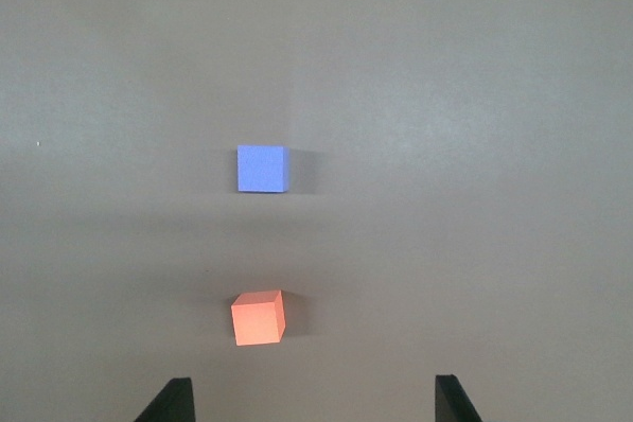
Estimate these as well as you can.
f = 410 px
Rejecting the object shown lower in the frame, which of the orange block seen at (x=258, y=312) or the blue block seen at (x=262, y=163) would be chosen?
the blue block
From the wrist camera's view, on which side of the gripper, left or right, could another object sit without sharing the blue block seen at (x=262, y=163)'s side?
right
